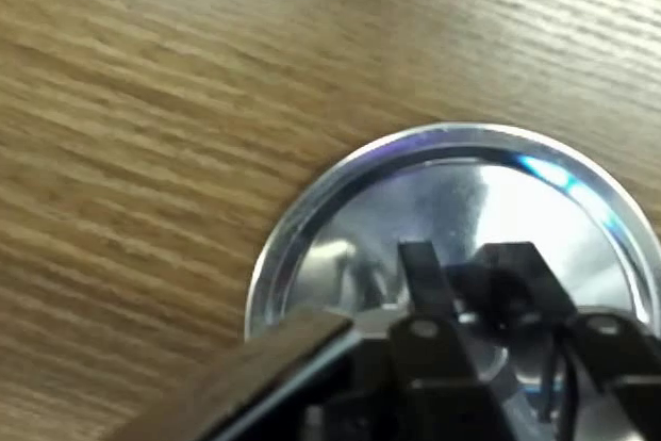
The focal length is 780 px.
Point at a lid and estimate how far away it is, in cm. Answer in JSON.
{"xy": [347, 235], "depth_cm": 17.5}
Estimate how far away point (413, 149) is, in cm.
17.3
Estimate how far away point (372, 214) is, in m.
0.174
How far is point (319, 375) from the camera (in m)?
0.118
